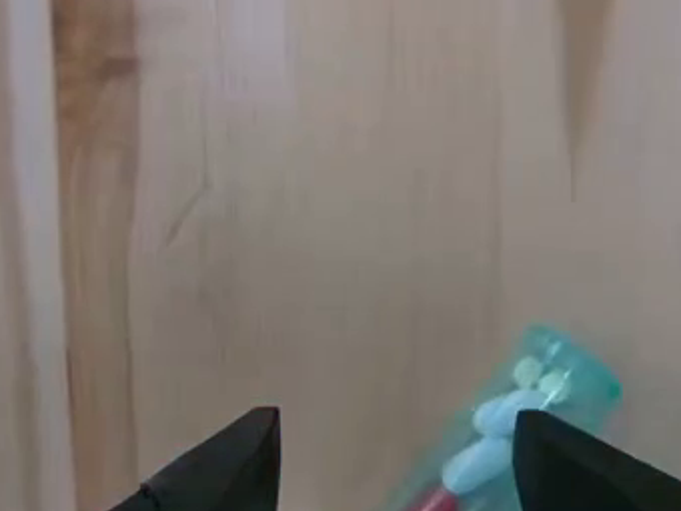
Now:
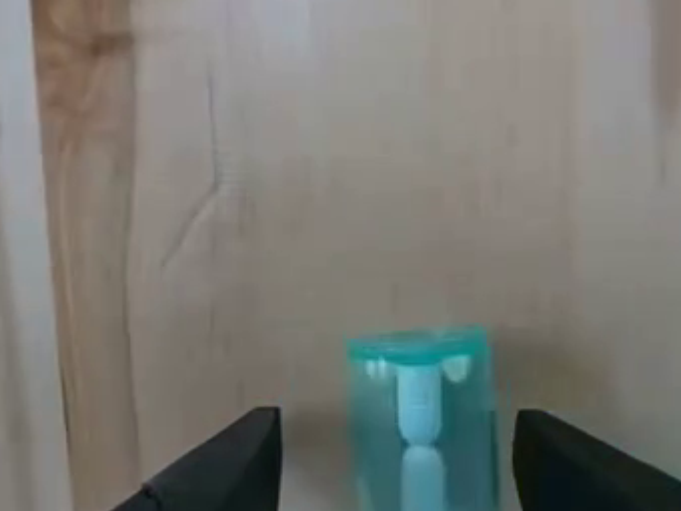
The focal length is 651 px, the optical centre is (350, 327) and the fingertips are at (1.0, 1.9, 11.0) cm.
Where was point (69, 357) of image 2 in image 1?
[74, 337]
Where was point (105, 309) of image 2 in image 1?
[108, 297]
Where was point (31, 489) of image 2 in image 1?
[35, 461]
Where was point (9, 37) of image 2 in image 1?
[31, 60]
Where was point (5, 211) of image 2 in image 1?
[22, 207]
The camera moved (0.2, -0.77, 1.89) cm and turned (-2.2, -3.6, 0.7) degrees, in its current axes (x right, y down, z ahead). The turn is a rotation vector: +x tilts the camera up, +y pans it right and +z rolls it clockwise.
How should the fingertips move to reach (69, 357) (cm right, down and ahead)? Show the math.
Match in image 1: (74, 337)
Lens distortion: small
With the camera's turn undone = (74, 337) rotated by (2.2, 3.6, -0.7) degrees = (121, 315)
Parallax in x = 121 - 69 = 52 px
Pixels from centre = 121 - 350 = -229 px
Depth = (focal length * move right - pixels from centre * move ahead) / parallax = (651 * 0.2 - (-229) * 1.89) / 52 = (130.2 - (-432.81)) / 52 = 563.01 / 52 = 10.8 cm
Right of the camera = (x - centre x) * depth / focal length = (69 - 350) * 10.8 / 651 = -4.7 cm
Down from the camera = (y - centre y) * depth / focal length = (357 - 327) * 10.8 / 651 = 0.5 cm
From the fingertips = (right, down, depth) - fingertips = (-4.7, 0.5, 10.8) - (1.0, 1.9, 11.0) = (-5.7, -1.4, -0.2) cm
If I closed now, would that point be between the fingertips? no
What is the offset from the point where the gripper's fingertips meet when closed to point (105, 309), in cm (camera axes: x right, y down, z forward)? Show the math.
Match in image 1: (108, 297)
Lens distortion: small
With the camera's turn undone = (108, 297) rotated by (2.2, 3.6, -0.7) degrees = (153, 275)
Parallax in x = 153 - 105 = 48 px
Pixels from centre = 153 - 350 = -197 px
Depth = (focal length * move right - pixels from centre * move ahead) / parallax = (651 * 0.2 - (-197) * 1.89) / 48 = (130.2 - (-372.33)) / 48 = 502.53 / 48 = 10.5 cm
Right of the camera = (x - centre x) * depth / focal length = (105 - 350) * 10.5 / 651 = -4.0 cm
Down from the camera = (y - centre y) * depth / focal length = (309 - 327) * 10.5 / 651 = -0.3 cm
From the fingertips = (right, down, depth) - fingertips = (-4.0, -0.3, 10.5) - (1.0, 1.9, 11.0) = (-5.0, -2.2, -0.5) cm
If I closed now, would that point be between the fingertips? no
